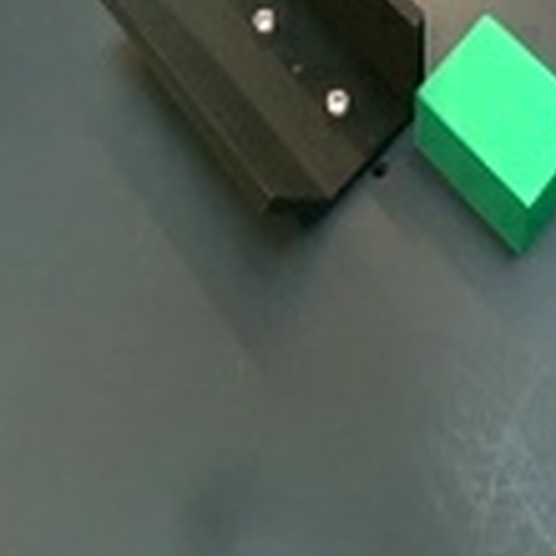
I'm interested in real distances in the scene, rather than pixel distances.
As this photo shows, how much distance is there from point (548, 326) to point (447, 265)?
0.045 meters

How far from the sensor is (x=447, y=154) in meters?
0.321

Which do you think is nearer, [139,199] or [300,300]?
[300,300]

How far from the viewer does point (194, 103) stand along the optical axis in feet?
1.044

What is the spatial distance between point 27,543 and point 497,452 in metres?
0.171

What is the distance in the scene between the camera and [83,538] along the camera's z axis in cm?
30.6

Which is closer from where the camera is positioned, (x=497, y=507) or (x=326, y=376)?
(x=497, y=507)

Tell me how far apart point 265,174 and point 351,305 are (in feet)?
0.174

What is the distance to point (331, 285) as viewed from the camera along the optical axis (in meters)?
0.325

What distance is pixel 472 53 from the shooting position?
31.9 centimetres

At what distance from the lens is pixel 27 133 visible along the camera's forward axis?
0.373 m

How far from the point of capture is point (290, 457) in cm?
30.4

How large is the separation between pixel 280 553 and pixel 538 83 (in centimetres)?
16.9

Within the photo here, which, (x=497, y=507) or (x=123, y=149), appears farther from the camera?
(x=123, y=149)

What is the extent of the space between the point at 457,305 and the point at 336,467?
2.66 inches

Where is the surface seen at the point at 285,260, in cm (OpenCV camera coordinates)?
(0.4, -0.6, 33.2)

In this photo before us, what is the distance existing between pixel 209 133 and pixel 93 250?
0.221 feet

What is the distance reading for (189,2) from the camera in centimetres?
37.9

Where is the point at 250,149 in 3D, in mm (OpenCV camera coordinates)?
(-10, -39, 316)

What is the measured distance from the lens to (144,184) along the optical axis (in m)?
0.355

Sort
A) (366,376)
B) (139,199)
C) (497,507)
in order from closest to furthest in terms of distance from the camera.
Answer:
(497,507), (366,376), (139,199)

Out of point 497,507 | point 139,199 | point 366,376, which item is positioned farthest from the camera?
point 139,199

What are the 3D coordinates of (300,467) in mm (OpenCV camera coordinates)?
(9, 52, 302)
